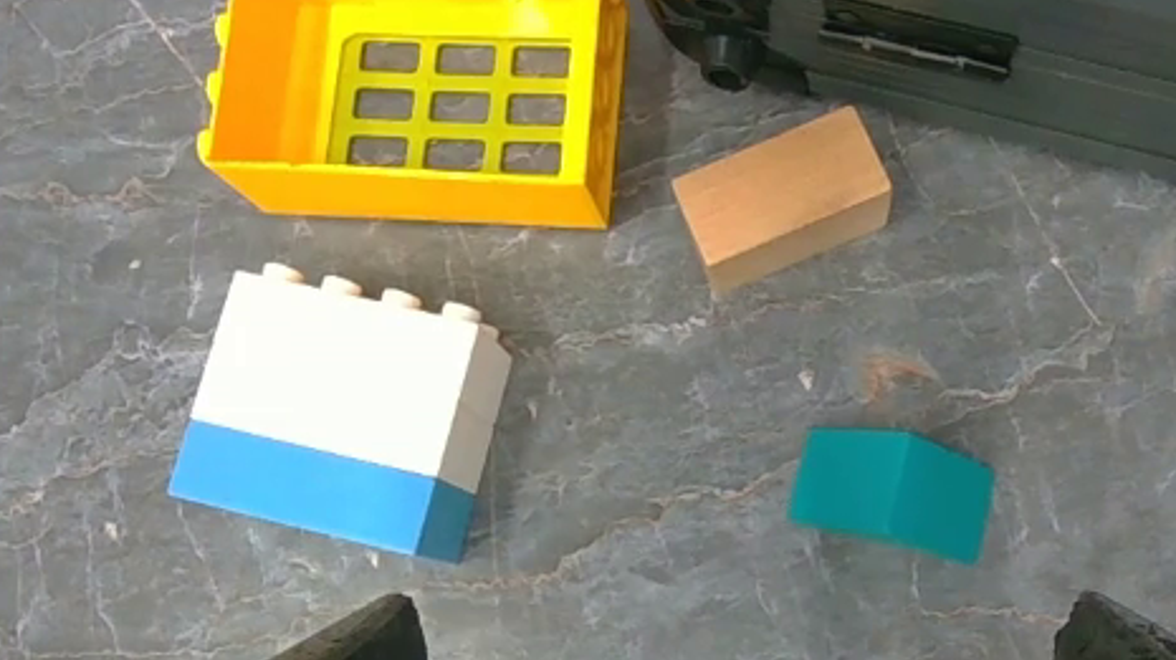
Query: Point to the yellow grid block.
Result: (x=413, y=77)
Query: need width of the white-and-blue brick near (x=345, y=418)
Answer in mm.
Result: I'd estimate 71 mm.
